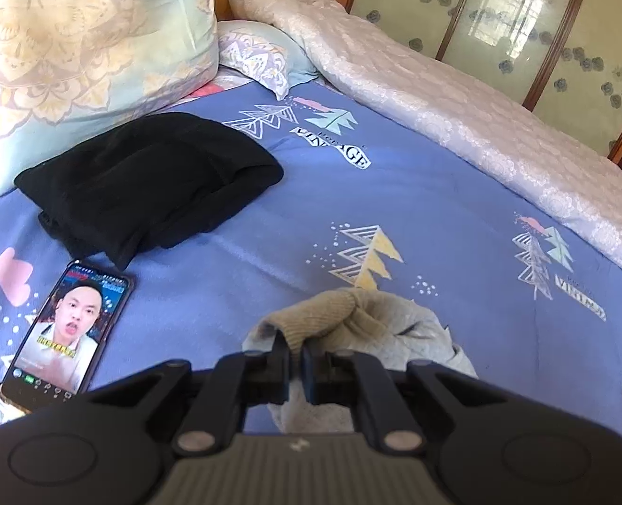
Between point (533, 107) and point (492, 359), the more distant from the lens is point (533, 107).
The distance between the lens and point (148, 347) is 263 mm.
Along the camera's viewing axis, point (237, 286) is 337 mm out.
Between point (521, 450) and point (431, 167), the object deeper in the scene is point (431, 167).
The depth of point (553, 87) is 1485 mm.
